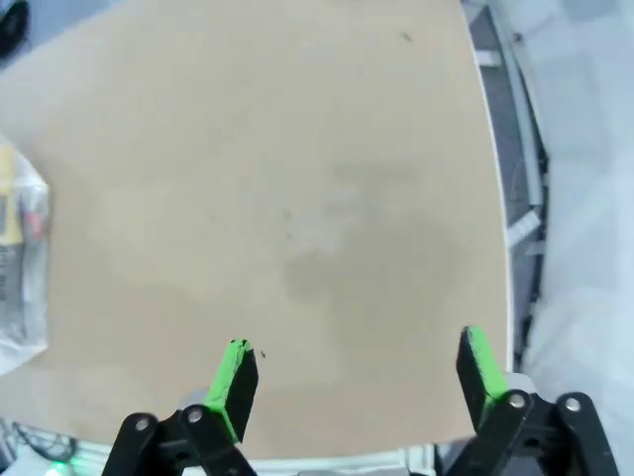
From the camera, how far is the bare counter @ column 297, row 179?
Seen from the camera, the bare counter @ column 297, row 179 lies at a depth of 35.9cm.
Which object lies further away from the lens, point column 473, row 361 or point column 369, row 384?
Comparing point column 473, row 361 with point column 369, row 384, the object at greater depth is point column 369, row 384.
between point column 350, row 382 and point column 579, row 358 which is further from camera
Of the pair point column 350, row 382 and point column 579, row 358, the one farther out is point column 579, row 358.
Now determine: point column 225, row 276 or point column 527, row 213, which is farther from the camera?
Checking point column 225, row 276 against point column 527, row 213, the farther from the camera turns out to be point column 527, row 213.
What's the range from the camera to point column 479, row 287?
The z-distance from the camera to point column 479, row 287 is 36.5cm.
